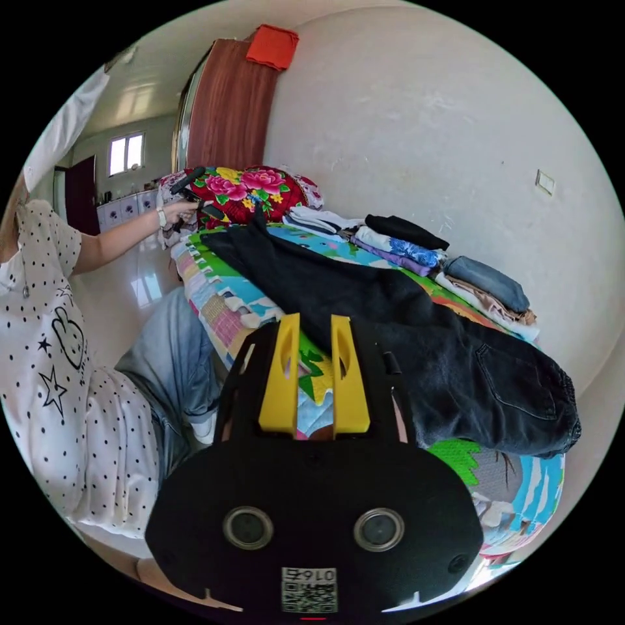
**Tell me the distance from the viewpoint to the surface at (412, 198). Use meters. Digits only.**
1.007

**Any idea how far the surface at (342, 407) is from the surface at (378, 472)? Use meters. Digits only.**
0.028

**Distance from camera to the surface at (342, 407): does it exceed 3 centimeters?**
yes

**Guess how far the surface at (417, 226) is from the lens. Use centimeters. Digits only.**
93.7

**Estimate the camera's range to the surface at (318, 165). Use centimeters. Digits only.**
132.0

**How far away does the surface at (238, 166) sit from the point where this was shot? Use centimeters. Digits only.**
144.6

